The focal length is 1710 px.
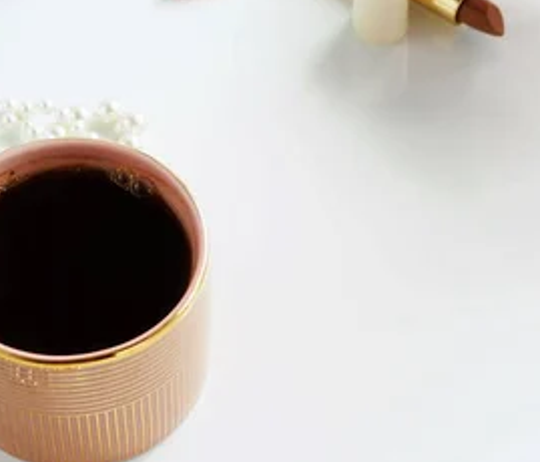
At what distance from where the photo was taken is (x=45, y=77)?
31.8 inches

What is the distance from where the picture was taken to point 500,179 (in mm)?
770

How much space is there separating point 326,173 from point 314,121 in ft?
0.10

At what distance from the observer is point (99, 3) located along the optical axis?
0.83 m

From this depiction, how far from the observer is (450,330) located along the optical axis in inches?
28.3

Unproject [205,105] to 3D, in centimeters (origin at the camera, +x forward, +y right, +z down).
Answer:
(80, -3, -6)

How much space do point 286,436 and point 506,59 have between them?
231mm

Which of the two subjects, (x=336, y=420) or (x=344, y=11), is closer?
(x=336, y=420)

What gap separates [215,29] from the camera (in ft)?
2.70

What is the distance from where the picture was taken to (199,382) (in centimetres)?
69

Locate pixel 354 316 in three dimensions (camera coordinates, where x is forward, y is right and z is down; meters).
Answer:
(0.73, 0.04, 0.04)

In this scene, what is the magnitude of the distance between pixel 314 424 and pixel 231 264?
0.29ft

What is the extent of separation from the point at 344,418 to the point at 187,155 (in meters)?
0.15

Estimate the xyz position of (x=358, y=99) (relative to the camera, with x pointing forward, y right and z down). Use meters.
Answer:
(0.80, 0.04, -0.06)

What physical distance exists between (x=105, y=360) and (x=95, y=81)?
9.0 inches

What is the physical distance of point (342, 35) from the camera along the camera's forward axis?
82 centimetres

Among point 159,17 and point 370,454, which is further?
point 159,17

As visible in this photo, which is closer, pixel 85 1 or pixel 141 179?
pixel 141 179

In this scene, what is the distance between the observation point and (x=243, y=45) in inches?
32.2

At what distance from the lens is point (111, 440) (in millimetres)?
666

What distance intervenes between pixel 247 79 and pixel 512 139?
0.42 ft
